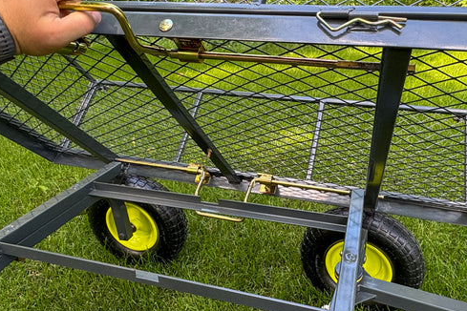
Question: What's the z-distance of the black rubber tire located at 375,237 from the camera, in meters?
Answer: 1.08

